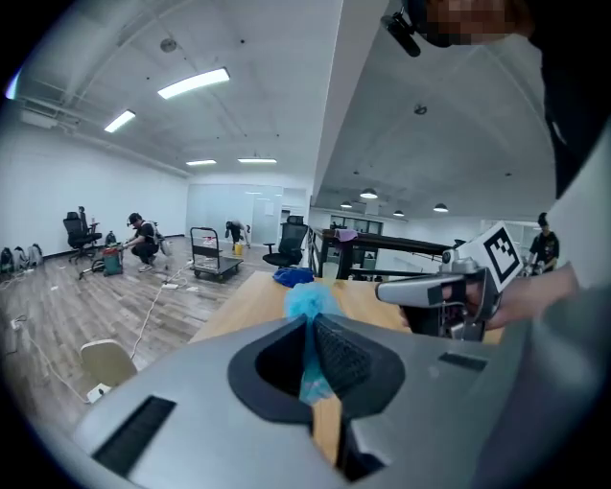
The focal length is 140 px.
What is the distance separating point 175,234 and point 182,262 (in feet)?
11.378

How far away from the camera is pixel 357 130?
2718 millimetres

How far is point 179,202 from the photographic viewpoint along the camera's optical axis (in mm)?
4695

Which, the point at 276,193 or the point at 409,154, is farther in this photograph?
the point at 276,193

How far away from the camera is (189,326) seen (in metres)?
1.047

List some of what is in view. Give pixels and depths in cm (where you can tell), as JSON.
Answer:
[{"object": "blue trash", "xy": [310, 304]}, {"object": "cart", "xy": [216, 253], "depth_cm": 195.2}]

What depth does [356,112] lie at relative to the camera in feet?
7.139

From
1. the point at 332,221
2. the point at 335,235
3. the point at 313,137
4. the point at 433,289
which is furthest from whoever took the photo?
the point at 332,221

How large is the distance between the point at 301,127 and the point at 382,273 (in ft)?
13.726

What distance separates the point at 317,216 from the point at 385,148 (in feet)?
14.887

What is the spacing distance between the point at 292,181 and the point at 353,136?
2.766 meters

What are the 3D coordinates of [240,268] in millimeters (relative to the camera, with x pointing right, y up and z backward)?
(-1307, -492, -2745)

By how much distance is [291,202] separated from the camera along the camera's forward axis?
537.4cm

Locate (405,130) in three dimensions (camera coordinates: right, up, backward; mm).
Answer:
(2159, 2471, -2269)

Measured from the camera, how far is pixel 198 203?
506.4cm

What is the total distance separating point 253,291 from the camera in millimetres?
541

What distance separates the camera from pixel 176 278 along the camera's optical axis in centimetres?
182.7

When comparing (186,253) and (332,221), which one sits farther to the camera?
(332,221)
